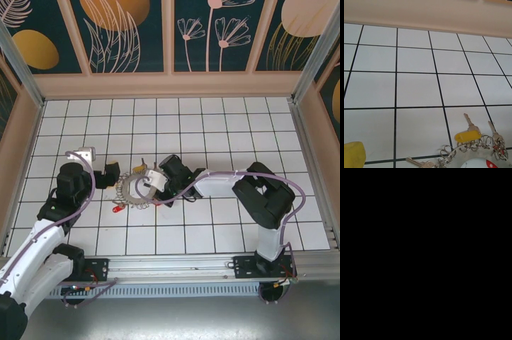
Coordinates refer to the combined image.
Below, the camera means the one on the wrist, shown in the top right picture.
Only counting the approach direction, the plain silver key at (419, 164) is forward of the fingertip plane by 4.0 in.
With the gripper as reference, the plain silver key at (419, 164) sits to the left.
